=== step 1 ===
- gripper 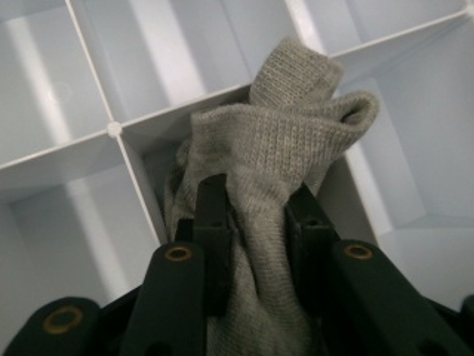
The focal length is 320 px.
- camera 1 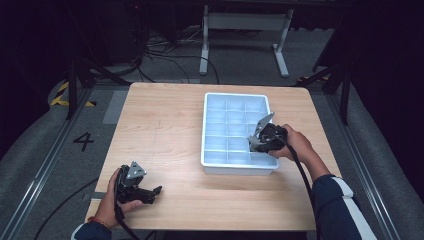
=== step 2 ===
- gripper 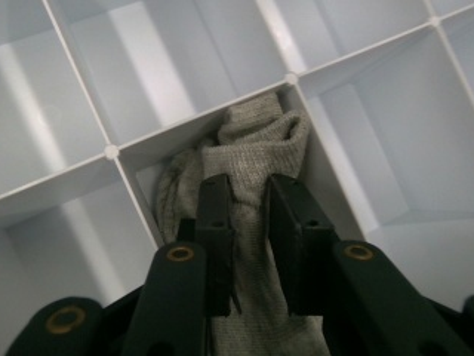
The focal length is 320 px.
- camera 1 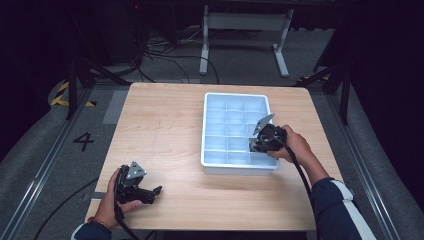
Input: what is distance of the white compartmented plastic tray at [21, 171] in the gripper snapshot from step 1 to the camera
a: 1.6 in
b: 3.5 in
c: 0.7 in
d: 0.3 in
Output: b
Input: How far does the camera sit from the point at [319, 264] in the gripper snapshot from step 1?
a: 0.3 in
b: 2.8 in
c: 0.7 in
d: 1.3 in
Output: b
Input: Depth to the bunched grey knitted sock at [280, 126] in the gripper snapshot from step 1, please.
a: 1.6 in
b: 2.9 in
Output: b
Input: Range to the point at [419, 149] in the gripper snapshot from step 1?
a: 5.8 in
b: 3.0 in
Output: a
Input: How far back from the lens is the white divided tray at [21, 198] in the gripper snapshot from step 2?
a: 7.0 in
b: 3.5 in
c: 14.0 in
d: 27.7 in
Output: b
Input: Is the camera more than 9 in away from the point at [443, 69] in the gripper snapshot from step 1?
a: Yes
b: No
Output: b
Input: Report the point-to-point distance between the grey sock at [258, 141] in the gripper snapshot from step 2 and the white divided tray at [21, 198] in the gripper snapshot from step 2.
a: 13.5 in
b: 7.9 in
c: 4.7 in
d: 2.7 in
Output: d
